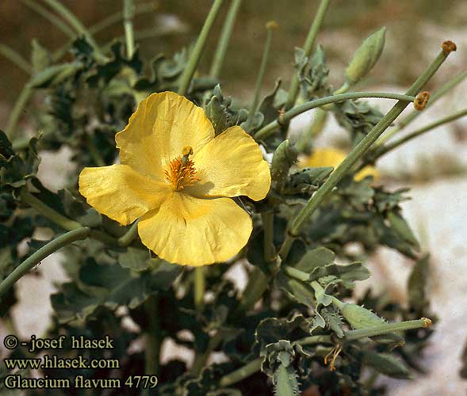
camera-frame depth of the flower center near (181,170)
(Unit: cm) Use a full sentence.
The flower center near (181,170) appears at a camera distance of 37.3cm.
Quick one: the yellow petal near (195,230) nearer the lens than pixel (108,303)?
yes
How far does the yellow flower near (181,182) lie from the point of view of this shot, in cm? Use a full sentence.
The yellow flower near (181,182) has a depth from the camera of 37.7cm.
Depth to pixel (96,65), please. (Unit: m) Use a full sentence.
Along the camera's viewing axis, pixel (96,65) is 0.452m out.
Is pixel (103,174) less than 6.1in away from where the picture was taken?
no
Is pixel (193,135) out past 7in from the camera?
yes
